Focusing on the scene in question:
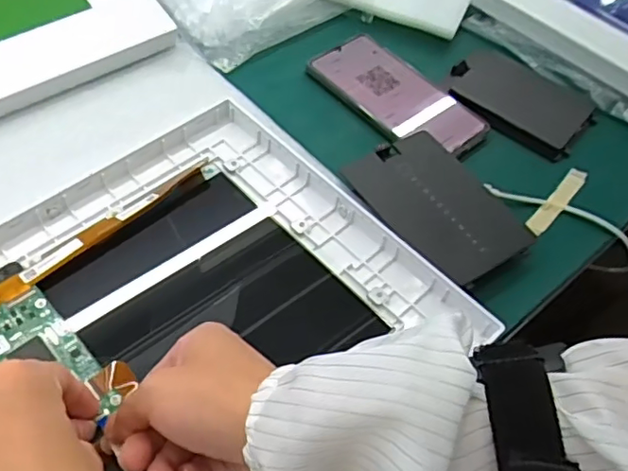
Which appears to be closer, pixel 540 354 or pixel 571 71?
pixel 540 354

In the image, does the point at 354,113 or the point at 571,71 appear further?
the point at 571,71

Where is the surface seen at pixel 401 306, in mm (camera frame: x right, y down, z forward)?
(54, 44, 373)

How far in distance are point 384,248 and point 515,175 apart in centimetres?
13.9

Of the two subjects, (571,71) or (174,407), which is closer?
(174,407)

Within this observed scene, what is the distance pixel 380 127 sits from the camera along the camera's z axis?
462 mm

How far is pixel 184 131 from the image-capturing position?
1.409 ft

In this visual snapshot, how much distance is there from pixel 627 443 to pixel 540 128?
36.5 centimetres

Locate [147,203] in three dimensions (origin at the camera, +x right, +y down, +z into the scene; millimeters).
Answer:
(-111, -21, 388)

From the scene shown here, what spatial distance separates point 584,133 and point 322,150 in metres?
0.226

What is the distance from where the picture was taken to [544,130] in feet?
1.633

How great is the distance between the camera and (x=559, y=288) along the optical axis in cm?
41.2

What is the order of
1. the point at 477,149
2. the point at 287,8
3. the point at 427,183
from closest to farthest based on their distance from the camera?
1. the point at 427,183
2. the point at 477,149
3. the point at 287,8

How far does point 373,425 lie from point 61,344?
0.201 meters

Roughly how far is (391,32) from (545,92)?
0.145m

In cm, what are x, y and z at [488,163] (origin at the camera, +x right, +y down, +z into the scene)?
(13.5, -5.6, 47.1)

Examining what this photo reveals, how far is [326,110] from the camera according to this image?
479 millimetres

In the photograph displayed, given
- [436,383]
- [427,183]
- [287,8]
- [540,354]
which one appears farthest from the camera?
[287,8]

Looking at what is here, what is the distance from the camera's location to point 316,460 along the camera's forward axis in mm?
206

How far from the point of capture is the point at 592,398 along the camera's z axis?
0.193 m

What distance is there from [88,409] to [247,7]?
14.33 inches

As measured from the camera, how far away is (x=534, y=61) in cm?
54.9

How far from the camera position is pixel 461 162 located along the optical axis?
458mm
